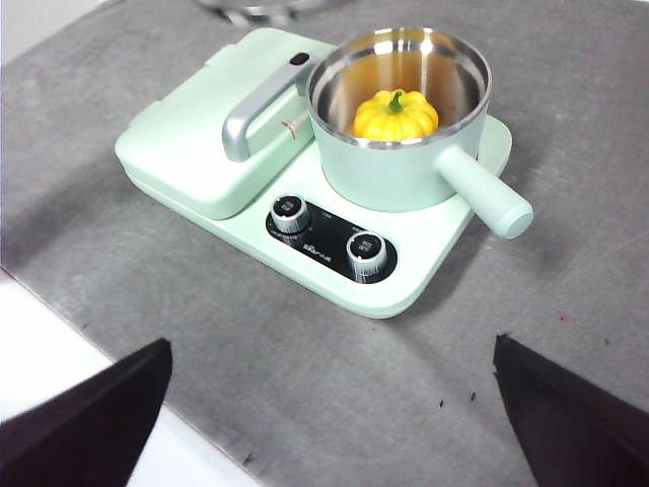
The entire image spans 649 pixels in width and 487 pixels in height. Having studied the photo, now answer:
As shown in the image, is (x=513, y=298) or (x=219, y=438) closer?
(x=219, y=438)

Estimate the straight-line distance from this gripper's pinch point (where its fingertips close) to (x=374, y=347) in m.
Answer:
0.289

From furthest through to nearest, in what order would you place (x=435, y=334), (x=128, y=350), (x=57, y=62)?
1. (x=57, y=62)
2. (x=128, y=350)
3. (x=435, y=334)

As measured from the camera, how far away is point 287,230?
41.1 cm

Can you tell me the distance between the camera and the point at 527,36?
63.6cm

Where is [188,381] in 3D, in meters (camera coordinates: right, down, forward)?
(-0.128, 0.124, 0.406)

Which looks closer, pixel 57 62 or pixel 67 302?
pixel 67 302

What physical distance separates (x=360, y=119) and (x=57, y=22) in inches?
27.67

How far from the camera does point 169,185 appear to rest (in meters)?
0.436

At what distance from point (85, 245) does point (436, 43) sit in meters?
0.422

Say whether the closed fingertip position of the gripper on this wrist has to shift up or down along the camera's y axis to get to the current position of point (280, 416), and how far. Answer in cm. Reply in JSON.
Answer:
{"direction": "down", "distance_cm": 11.4}

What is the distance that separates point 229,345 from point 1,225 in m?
0.346

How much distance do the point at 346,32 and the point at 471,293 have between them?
47.1 centimetres

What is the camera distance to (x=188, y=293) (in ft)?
1.506

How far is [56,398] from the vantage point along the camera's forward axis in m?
0.090

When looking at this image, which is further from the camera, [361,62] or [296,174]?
[296,174]

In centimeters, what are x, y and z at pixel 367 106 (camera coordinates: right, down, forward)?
(3.3, -12.9, 43.2)

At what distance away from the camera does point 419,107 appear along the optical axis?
418mm

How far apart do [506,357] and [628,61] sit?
24.79 inches

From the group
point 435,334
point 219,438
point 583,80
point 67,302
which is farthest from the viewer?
point 583,80

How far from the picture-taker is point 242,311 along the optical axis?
17.31 inches

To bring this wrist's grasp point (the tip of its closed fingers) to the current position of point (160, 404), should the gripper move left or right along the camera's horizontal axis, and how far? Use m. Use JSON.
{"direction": "left", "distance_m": 0.045}

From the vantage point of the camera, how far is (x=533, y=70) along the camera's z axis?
592 mm

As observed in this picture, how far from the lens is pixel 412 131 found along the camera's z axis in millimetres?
405

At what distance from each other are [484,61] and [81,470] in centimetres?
38.9

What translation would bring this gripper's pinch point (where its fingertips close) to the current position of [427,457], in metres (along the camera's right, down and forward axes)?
(0.071, 0.133, 0.225)

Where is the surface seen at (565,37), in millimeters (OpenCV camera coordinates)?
(316, -279, 624)
